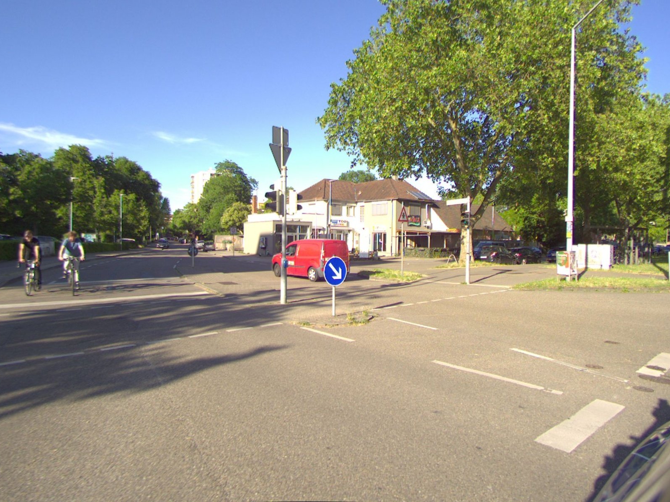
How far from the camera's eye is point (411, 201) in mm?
50090

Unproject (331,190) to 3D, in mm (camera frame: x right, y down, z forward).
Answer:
(-502, -7408, 53000)

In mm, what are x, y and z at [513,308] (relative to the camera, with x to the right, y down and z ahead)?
(4164, 1308, 10042)

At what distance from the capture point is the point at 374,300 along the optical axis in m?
11.3

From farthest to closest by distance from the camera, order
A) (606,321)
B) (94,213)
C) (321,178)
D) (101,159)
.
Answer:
(101,159) > (321,178) > (94,213) > (606,321)

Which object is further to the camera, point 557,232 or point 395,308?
point 557,232

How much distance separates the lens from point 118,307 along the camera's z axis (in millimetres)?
9391

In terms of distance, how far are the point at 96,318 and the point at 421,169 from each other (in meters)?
26.9

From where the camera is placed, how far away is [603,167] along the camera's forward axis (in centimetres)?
2431

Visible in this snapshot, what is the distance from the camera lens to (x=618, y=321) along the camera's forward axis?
8.61 m

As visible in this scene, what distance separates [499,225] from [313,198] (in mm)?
26175

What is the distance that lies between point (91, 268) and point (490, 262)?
23.9m

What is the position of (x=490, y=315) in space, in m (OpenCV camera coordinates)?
(3.35, 1.33, 9.23)

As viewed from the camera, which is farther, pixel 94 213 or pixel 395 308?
pixel 94 213

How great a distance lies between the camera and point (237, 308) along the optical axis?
950 centimetres

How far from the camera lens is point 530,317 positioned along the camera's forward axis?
888cm

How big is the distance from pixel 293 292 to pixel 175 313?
441 centimetres

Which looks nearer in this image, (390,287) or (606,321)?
(606,321)

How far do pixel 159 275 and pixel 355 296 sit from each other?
10.2 m

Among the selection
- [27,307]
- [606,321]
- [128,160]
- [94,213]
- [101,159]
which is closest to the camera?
[606,321]

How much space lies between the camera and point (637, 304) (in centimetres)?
1119

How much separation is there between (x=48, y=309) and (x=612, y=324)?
11643 millimetres

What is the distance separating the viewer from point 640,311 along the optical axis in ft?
32.7
